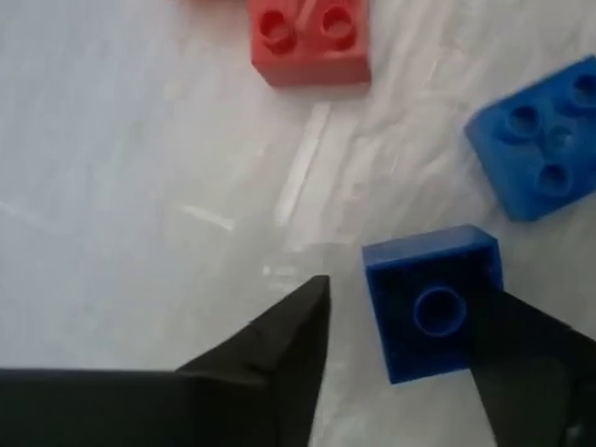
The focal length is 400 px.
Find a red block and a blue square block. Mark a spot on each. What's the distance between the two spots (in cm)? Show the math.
Red block: pixel (312, 41), depth ~ 10.5 cm
Blue square block: pixel (556, 134), depth ~ 9.8 cm
Difference in the image plane ~ 6.6 cm
Depth difference = 10.5 - 9.8 = 0.7 cm
Distance = sqrt(difference in the image plane**2 + depth difference**2) = sqrt(6.6**2 + 0.7**2) = 6.6 cm
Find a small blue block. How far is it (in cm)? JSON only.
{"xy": [432, 302], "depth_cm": 10.0}
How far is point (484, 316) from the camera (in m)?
0.087
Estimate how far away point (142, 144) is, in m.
0.134
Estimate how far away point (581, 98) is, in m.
0.098
